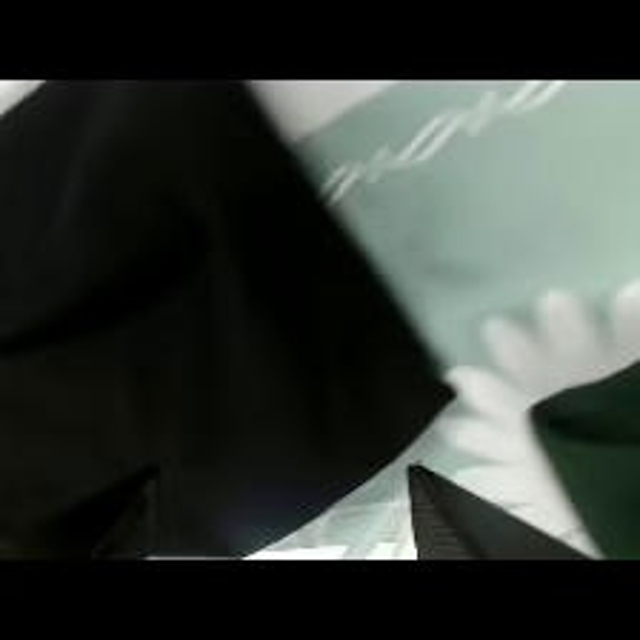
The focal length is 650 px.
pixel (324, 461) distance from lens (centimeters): 26.0
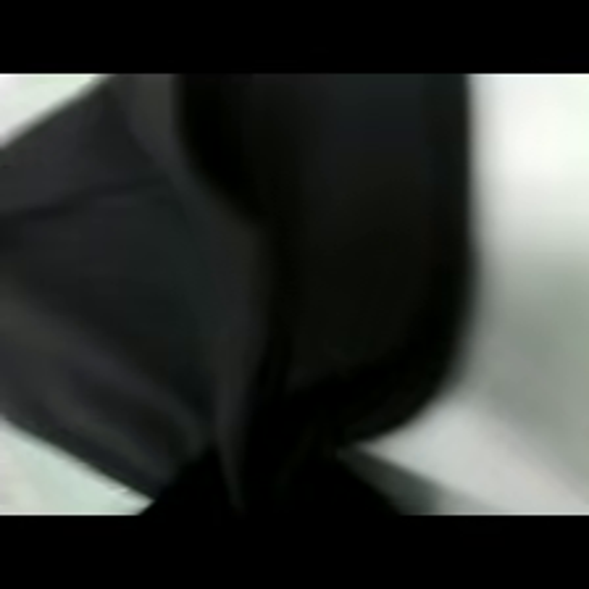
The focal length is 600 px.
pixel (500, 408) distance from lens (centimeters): 14.7
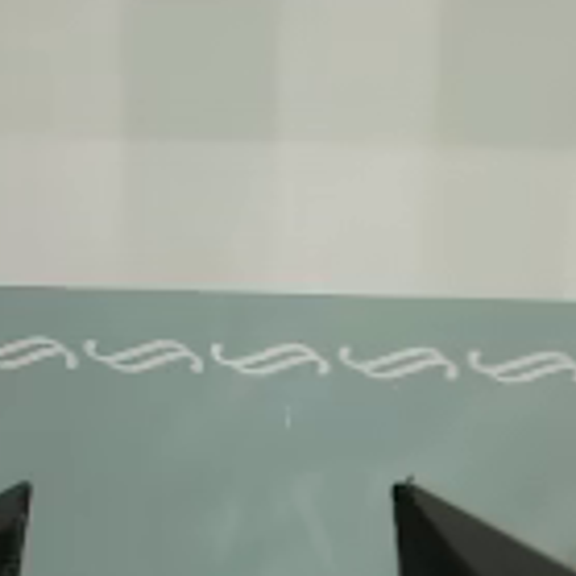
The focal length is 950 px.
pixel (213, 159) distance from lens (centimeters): 26.3
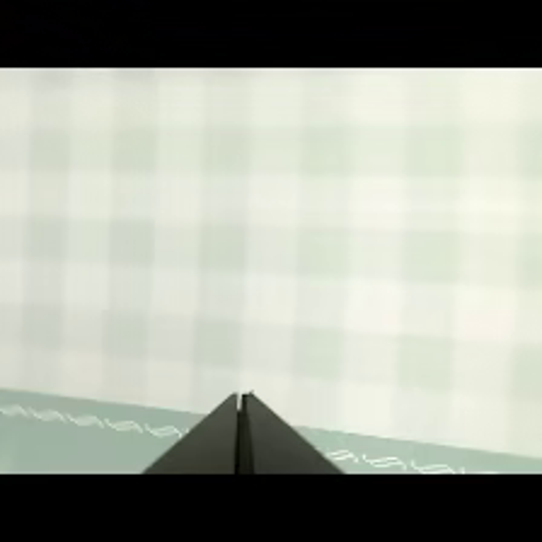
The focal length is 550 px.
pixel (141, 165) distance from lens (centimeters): 48.1
